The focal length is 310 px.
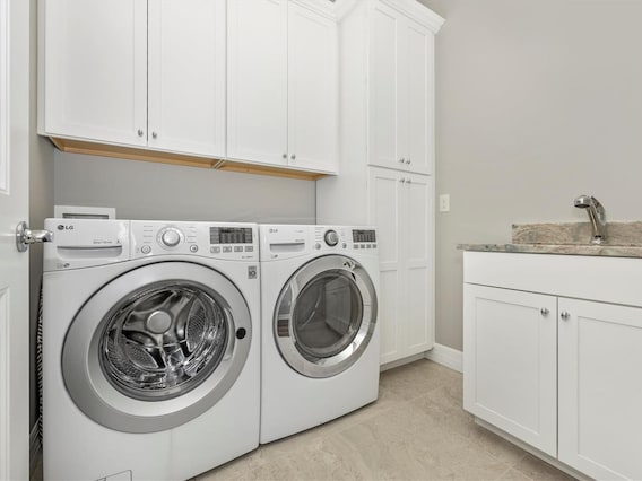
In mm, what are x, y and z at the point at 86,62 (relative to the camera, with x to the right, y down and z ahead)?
(-989, -751, 1315)

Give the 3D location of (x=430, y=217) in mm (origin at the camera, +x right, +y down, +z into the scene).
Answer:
(748, -158, 2103)

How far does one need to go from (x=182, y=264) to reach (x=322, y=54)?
162 centimetres

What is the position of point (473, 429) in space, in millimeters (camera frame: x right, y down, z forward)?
(695, 864, 1399)

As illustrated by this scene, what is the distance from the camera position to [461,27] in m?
2.01

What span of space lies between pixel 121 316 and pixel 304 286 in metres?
0.67

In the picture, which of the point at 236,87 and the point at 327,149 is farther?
the point at 327,149

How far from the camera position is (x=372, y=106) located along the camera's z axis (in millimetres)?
1835

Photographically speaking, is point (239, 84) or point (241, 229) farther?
point (239, 84)

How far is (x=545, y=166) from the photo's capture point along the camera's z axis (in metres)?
1.61

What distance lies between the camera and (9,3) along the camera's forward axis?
0.59m

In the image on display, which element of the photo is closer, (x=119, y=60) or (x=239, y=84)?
(x=119, y=60)

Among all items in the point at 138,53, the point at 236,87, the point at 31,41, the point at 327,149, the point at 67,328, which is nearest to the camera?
the point at 67,328

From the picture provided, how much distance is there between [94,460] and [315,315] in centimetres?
89

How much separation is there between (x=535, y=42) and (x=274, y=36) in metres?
1.44

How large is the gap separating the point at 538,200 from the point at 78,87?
2.25 meters

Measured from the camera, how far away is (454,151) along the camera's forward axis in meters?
2.04

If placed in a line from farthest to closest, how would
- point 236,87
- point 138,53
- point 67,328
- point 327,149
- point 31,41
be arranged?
point 327,149, point 236,87, point 138,53, point 31,41, point 67,328

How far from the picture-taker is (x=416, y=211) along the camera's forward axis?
2026 millimetres

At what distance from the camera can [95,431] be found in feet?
3.15

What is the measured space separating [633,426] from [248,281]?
4.25 feet

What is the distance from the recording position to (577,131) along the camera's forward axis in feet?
4.91

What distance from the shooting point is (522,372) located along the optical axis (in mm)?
1156
